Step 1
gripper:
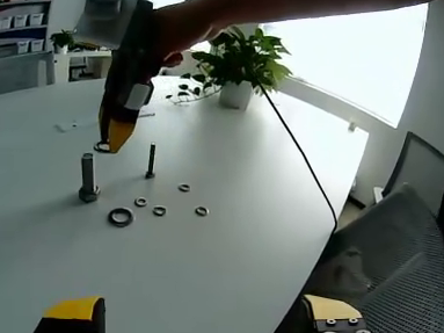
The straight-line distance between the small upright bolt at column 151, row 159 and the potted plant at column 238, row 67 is 0.683 metres.
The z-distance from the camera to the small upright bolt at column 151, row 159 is 0.401 metres.
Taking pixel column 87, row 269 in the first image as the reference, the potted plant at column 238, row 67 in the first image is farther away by 0.713 metres.
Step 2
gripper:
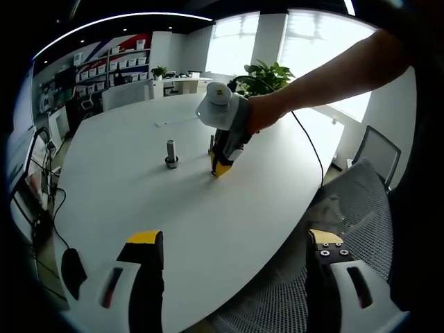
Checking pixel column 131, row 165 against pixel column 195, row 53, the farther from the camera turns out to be pixel column 195, row 53.
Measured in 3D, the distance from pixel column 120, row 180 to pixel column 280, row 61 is 3.185 metres.
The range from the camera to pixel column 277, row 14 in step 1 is 0.244 metres.
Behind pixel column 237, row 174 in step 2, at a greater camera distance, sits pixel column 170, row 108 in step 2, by 0.386 metres.
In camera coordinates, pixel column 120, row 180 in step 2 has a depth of 0.285 metres.
